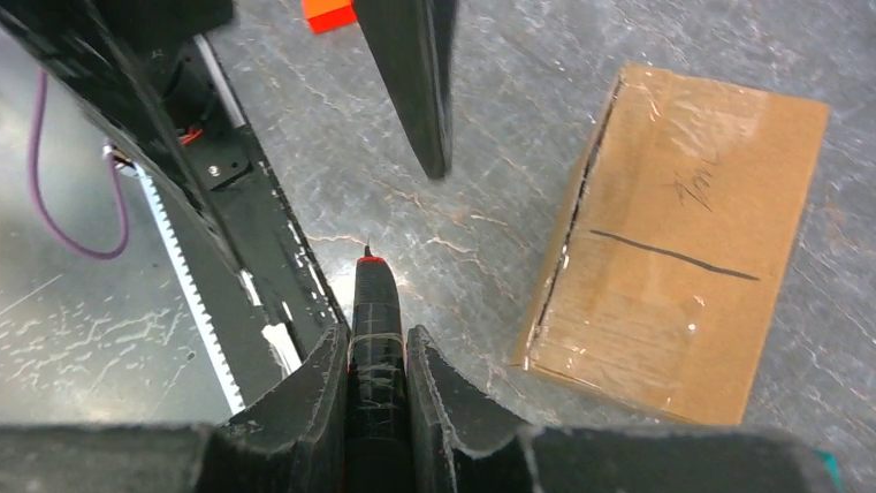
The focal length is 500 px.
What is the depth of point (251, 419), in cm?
8.0
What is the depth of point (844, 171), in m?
0.411
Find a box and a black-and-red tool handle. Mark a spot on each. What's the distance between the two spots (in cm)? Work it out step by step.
Box: at (647, 321), depth ≈ 27.1 cm
Black-and-red tool handle: at (379, 472), depth ≈ 10.0 cm
Difference in the image plane ≈ 14.5 cm
Depth difference = 27.1 − 10.0 = 17.1 cm
Distance = √(difference in the image plane² + depth difference²) = √(14.5² + 17.1²) = 22.4 cm
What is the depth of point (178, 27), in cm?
15.6
